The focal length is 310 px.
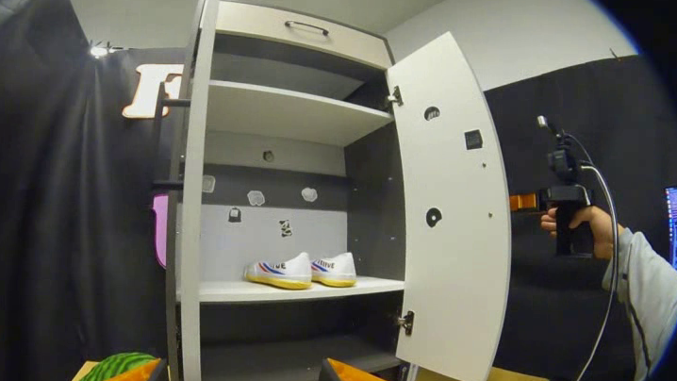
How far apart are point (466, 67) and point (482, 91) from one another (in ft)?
0.220

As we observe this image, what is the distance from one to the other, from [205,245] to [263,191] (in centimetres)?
21.7

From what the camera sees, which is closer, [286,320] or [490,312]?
[490,312]

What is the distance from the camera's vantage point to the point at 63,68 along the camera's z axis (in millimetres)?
559

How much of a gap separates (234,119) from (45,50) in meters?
0.596

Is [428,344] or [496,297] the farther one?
[428,344]

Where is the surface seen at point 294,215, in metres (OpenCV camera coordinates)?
(-0.116, 0.075, 0.801)

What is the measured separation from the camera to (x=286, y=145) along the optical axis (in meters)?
0.834

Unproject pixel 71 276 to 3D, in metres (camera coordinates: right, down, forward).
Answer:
(-0.777, 0.272, 0.607)

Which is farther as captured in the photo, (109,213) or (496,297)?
(109,213)

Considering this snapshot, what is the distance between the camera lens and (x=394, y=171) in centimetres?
71.1

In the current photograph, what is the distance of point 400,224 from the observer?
2.198 feet

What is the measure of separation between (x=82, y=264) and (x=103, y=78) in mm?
800

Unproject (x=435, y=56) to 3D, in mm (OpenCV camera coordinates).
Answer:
(236, -338, 589)

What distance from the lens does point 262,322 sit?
0.665 metres

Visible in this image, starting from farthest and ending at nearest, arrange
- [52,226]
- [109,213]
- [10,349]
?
[109,213] → [52,226] → [10,349]

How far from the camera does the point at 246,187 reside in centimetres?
75.2

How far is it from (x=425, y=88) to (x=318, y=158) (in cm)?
39.6

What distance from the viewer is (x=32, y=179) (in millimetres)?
463

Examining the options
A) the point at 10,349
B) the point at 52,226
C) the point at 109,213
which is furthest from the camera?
the point at 109,213

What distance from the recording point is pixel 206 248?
0.668m

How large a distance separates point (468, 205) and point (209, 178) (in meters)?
0.587

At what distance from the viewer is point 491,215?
0.456m
